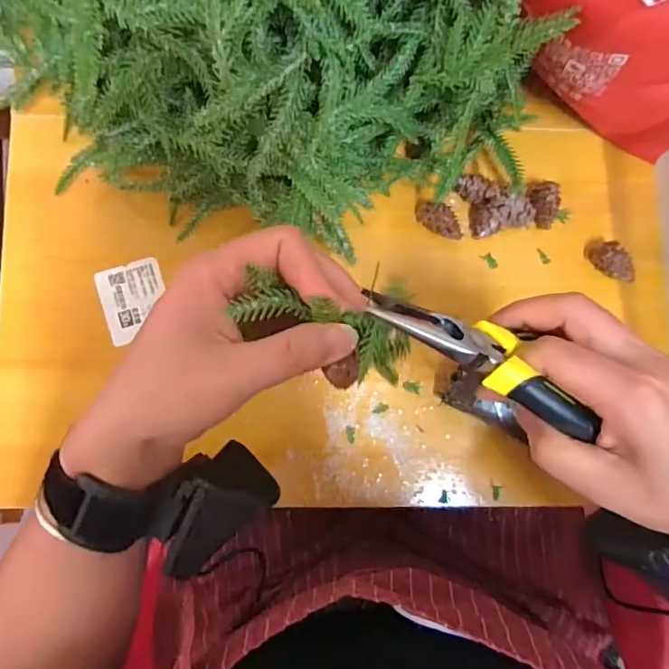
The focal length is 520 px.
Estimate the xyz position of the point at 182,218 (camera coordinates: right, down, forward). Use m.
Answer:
(-0.116, -0.089, 0.397)

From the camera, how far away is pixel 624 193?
41.5cm

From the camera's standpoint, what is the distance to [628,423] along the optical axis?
8.29 inches

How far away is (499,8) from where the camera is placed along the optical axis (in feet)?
0.899

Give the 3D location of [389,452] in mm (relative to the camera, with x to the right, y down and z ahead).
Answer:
(41, 89, 394)

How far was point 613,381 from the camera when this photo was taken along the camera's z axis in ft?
0.702

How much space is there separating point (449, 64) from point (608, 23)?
0.290 ft

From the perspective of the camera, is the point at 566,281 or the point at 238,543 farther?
the point at 566,281

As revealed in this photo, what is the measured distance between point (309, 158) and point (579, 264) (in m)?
0.238

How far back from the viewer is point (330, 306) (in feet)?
0.642

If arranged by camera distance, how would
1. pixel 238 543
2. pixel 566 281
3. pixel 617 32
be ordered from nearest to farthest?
1. pixel 617 32
2. pixel 238 543
3. pixel 566 281

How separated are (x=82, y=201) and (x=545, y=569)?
18.38 inches

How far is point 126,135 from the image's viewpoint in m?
0.343

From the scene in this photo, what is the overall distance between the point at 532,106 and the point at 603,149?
68mm

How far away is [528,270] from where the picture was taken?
0.410m

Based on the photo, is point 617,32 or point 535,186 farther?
point 535,186

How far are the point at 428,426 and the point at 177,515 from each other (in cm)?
20.6

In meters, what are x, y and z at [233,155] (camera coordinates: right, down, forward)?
(-0.062, -0.110, 0.318)

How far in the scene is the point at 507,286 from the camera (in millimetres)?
404

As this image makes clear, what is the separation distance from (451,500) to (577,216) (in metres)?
0.245

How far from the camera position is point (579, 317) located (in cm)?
23.8

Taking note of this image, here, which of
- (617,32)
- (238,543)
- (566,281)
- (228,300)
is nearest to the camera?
(228,300)

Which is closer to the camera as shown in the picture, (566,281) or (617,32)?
(617,32)
